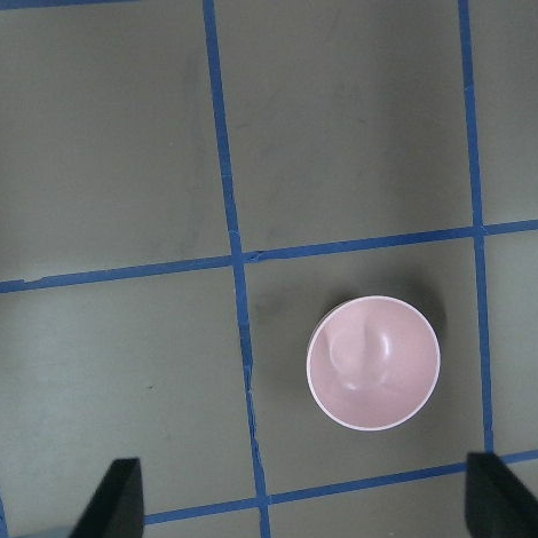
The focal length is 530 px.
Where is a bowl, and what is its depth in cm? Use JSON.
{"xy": [374, 348], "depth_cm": 51.0}
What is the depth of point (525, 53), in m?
0.501
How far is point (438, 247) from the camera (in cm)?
51.1
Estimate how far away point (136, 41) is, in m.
0.459
